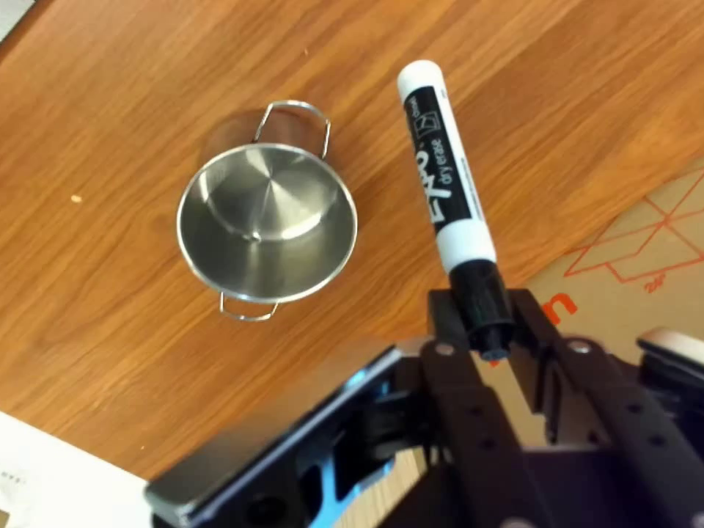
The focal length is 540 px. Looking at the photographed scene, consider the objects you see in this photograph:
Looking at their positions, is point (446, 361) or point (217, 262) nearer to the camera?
point (446, 361)

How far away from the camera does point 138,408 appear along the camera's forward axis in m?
0.45

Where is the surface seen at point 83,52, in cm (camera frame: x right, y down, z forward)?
(-14.5, -11.5, 30.4)

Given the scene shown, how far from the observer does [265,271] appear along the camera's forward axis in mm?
340

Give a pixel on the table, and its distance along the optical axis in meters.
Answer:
[108, 96], 0.317 meters

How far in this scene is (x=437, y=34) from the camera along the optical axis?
0.31 meters

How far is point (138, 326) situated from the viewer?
403mm

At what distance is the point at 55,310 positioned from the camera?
1.276ft

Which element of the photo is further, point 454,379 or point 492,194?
point 492,194

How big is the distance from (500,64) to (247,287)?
0.20 metres

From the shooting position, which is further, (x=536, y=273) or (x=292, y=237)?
(x=536, y=273)

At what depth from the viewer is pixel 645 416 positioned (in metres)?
0.09

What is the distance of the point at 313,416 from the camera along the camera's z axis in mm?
103

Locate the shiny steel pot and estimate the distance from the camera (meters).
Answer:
(268, 267), 0.345 meters

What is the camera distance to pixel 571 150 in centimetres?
35.9

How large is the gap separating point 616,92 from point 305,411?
1.082 ft

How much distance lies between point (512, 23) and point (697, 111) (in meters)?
0.15

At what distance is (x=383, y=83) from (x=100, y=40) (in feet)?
0.51

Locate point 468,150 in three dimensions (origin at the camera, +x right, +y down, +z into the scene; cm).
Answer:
(7.8, -7.6, 35.4)
